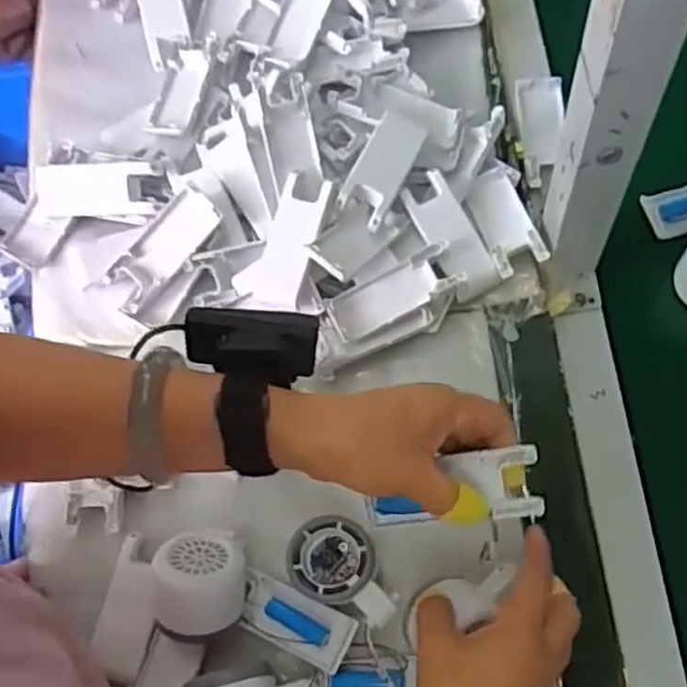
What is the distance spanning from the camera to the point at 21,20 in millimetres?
917

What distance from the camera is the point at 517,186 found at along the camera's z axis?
600 millimetres

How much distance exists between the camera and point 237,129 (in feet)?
2.067

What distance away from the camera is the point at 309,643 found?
0.467 m

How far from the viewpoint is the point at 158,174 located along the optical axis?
605 millimetres

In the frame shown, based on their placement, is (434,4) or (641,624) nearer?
(641,624)

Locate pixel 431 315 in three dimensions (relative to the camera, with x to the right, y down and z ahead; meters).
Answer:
(0.069, -0.020, 0.556)

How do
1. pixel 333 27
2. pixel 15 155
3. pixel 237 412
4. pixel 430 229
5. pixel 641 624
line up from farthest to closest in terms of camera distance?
pixel 15 155 → pixel 333 27 → pixel 430 229 → pixel 641 624 → pixel 237 412

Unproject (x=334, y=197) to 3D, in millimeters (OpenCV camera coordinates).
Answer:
(-4, -106, 569)

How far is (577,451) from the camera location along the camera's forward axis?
53.5 cm

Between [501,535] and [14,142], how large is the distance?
0.690m

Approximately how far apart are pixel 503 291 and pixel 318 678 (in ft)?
1.057

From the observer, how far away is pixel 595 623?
478 mm

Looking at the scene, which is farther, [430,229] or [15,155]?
[15,155]

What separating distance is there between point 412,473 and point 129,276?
0.327m

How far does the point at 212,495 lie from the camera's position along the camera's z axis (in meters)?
0.532

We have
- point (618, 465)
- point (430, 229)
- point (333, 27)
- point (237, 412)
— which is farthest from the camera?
point (333, 27)

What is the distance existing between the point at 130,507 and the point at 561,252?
0.367 metres

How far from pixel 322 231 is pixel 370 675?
319mm

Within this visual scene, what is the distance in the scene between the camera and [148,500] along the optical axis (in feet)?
1.740

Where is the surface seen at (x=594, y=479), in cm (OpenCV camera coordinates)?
(19.2, 10.3, 52.3)

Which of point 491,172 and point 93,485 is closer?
point 93,485

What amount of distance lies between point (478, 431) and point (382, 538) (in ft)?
0.465
